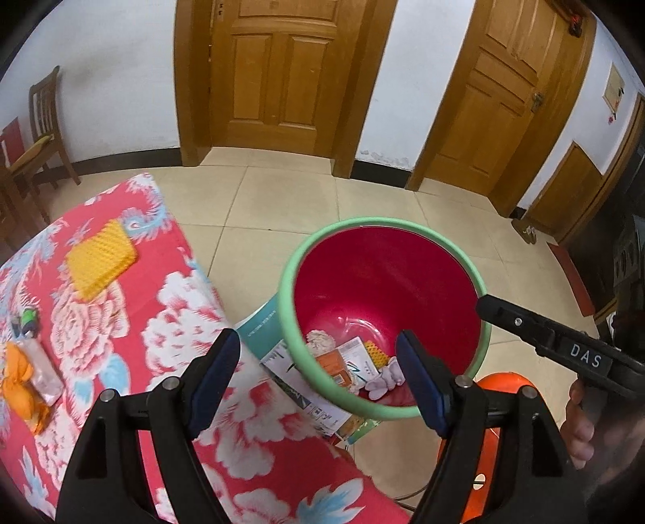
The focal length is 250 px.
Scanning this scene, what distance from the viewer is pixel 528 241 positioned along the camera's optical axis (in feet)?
4.495

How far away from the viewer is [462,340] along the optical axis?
0.267 metres

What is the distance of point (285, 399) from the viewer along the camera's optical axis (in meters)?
0.162

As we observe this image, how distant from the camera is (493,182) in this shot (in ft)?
4.921

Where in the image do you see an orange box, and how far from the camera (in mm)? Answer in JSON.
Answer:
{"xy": [337, 365], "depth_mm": 361}

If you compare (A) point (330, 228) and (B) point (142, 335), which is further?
(A) point (330, 228)

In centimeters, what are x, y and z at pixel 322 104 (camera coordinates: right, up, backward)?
(0.8, 90.4, -116.6)

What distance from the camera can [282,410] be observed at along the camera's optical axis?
154mm

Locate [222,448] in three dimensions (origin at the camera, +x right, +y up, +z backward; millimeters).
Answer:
(-68, -124, -127)

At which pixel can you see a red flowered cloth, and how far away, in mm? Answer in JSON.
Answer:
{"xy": [169, 306], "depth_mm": 183}

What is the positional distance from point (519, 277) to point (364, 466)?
1310 millimetres

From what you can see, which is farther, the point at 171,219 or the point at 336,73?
the point at 336,73

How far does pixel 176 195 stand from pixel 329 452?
1266 millimetres

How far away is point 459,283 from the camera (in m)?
0.292

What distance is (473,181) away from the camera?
4.965ft

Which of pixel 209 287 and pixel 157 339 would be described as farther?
pixel 209 287

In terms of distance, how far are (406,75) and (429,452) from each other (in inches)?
59.24

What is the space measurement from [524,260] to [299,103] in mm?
1705

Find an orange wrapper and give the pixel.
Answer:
[20,383]

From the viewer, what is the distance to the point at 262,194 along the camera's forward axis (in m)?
1.140

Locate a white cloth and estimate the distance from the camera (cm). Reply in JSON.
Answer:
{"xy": [383, 381], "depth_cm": 38.4}
